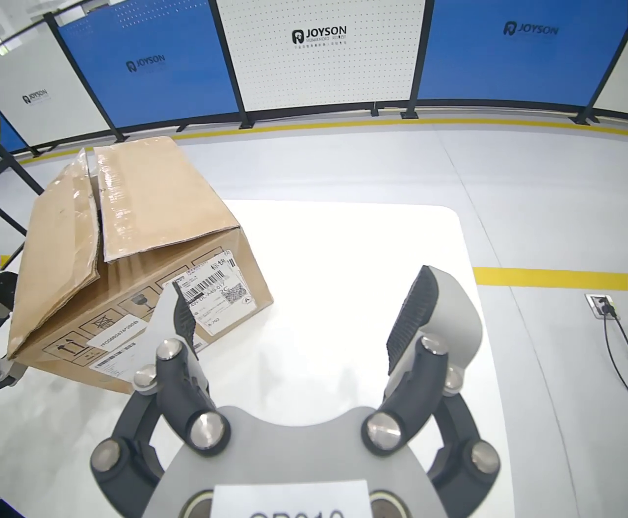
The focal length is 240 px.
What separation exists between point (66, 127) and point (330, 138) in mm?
2936

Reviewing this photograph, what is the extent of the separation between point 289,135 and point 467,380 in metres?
2.174

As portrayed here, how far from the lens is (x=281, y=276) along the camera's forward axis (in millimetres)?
404

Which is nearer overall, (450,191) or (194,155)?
(450,191)

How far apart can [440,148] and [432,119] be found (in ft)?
1.613

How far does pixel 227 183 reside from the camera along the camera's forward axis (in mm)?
1702

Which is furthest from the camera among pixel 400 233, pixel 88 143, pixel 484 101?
pixel 88 143

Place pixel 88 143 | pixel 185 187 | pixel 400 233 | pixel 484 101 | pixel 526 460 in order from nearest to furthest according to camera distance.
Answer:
1. pixel 185 187
2. pixel 400 233
3. pixel 526 460
4. pixel 484 101
5. pixel 88 143

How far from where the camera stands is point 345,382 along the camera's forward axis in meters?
0.299

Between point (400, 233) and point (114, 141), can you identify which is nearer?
point (400, 233)

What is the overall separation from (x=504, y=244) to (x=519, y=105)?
171.7 centimetres

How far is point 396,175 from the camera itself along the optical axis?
1552mm

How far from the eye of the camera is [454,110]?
6.657ft

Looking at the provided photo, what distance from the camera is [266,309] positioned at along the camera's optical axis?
14.60 inches

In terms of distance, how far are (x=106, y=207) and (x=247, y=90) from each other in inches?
92.17

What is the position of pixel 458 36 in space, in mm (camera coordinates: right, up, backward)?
(1157, 1675, -1588)

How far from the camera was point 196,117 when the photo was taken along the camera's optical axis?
90.95 inches

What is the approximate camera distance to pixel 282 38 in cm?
174.1

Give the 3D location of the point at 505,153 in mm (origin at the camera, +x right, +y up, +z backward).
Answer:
(1433, 765, -1584)

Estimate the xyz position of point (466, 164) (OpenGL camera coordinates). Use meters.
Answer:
(1.106, 0.650, -1.548)

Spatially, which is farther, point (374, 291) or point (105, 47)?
point (105, 47)

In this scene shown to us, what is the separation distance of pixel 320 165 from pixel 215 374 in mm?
1639

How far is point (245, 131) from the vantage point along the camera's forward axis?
2.189m
